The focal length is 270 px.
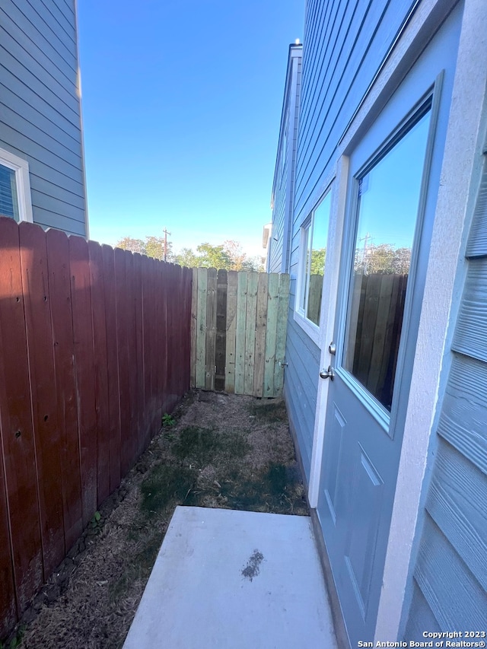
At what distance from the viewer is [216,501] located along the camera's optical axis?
6.56 feet

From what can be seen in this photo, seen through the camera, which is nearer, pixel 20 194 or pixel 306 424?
pixel 306 424

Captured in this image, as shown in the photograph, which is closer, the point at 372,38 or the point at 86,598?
the point at 372,38

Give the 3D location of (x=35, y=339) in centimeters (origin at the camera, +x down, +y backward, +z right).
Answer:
(7, -127, -97)

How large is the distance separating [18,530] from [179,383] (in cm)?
238

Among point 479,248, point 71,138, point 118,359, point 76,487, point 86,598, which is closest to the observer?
point 479,248

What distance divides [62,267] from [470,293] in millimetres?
1681

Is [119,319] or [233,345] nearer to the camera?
[119,319]

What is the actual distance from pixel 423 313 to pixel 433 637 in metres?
0.71

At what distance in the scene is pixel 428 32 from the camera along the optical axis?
0.74 metres

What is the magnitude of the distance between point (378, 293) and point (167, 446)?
2364 mm

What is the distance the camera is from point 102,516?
181cm

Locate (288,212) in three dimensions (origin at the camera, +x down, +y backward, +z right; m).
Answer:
(-1.84, -4.51, 0.75)

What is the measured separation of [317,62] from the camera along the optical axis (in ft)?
7.98

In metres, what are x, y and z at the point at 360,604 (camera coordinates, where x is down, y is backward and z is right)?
(1.07, -1.04, 0.45)

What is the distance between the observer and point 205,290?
3.87m

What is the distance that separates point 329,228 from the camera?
1660mm

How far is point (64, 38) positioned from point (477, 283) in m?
5.03

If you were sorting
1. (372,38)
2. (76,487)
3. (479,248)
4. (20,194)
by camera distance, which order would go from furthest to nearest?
1. (20,194)
2. (76,487)
3. (372,38)
4. (479,248)

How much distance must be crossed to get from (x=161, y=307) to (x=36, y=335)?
1596mm

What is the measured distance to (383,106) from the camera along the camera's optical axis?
1049mm

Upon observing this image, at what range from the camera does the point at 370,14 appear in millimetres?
1166

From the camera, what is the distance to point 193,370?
161 inches
